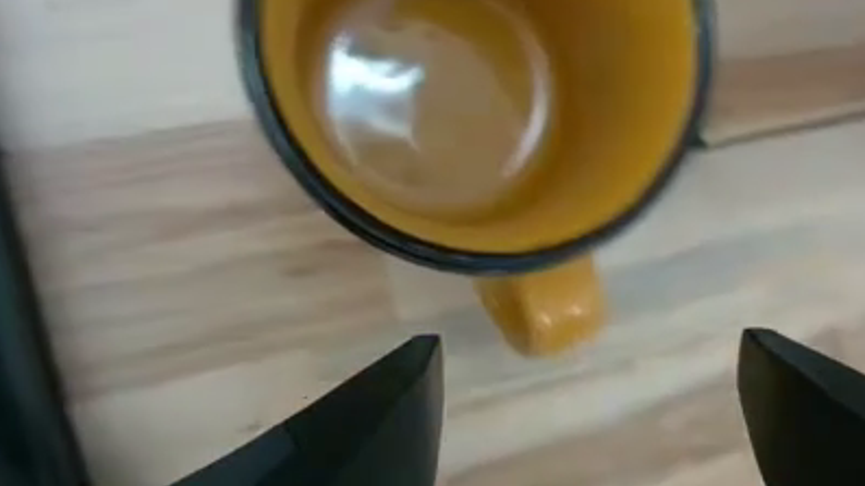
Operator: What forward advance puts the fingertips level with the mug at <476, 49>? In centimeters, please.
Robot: About 15.6 cm
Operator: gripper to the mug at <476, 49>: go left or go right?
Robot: Left
